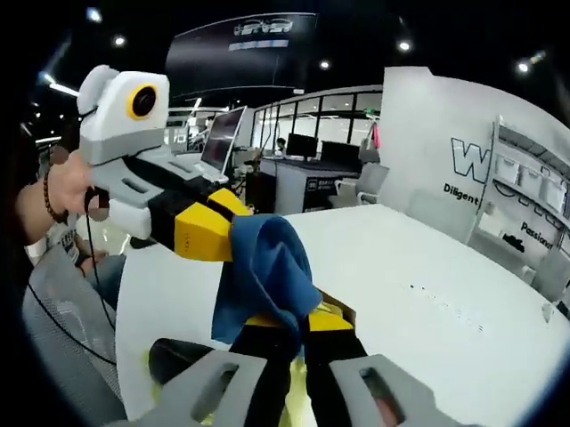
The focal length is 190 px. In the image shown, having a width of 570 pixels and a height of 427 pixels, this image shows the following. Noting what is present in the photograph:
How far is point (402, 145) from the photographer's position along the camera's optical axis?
2.13m

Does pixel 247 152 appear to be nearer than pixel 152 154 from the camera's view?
No

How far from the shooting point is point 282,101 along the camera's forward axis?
4734mm

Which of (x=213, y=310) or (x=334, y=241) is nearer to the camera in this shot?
(x=213, y=310)

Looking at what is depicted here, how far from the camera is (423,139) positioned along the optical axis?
74.41 inches

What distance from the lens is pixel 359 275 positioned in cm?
40.2

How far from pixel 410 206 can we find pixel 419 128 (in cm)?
173.6

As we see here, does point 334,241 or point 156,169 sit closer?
point 156,169

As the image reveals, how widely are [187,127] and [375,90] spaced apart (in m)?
5.00

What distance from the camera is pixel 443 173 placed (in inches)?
71.55

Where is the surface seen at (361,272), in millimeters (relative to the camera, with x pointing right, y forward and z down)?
(153, 413, 118)

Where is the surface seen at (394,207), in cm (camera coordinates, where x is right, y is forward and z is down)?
(140.6, 244.3, -21.5)

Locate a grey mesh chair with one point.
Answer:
(68, 347)

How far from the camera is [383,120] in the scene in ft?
7.25

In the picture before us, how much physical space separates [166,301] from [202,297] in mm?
71

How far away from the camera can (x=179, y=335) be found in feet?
0.65

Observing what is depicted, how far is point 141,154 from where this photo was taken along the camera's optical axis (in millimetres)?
103

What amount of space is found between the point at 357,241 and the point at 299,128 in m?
4.72

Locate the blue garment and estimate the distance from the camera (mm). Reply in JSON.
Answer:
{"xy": [267, 270], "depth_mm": 94}
